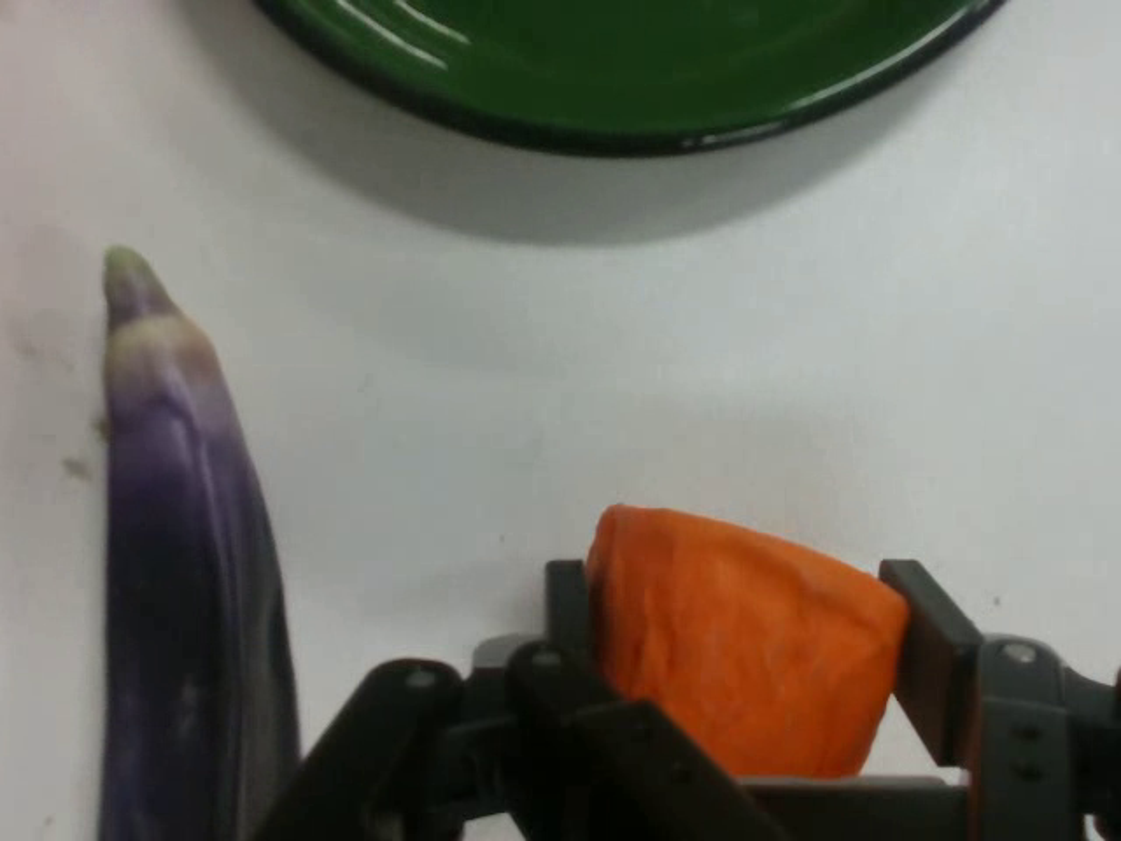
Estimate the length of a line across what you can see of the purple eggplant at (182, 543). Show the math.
Real size ~ 3.6 cm
Endpoints: (106, 543), (273, 545)
Apparent size = sqrt((273 - 106)**2 + (545 - 543)**2) = 167 px
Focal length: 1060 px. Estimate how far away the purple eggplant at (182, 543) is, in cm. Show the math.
Distance = focal length * real size / apparent size = 1060 * 3.6 / 167 = 22.9 cm
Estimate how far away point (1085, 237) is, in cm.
25.8
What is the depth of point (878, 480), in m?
0.251
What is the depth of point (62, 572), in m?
0.252
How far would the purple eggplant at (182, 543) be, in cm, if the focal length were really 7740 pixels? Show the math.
Distance = focal length * real size / apparent size = 7740 * 3.6 / 167 = 166.9 cm
